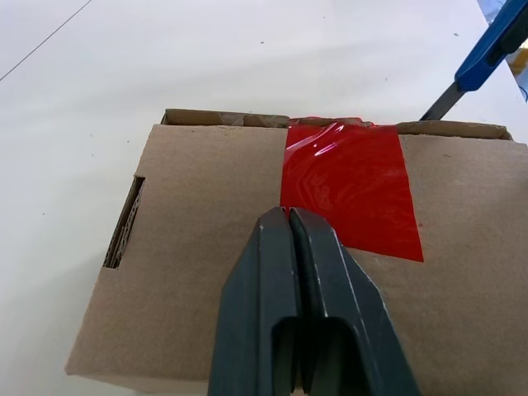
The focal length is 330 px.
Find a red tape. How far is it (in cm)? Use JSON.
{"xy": [343, 171], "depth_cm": 11.6}
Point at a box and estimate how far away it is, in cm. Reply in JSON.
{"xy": [208, 176], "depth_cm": 11.4}
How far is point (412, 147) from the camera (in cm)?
12.3
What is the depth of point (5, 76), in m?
0.266
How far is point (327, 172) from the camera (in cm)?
11.6
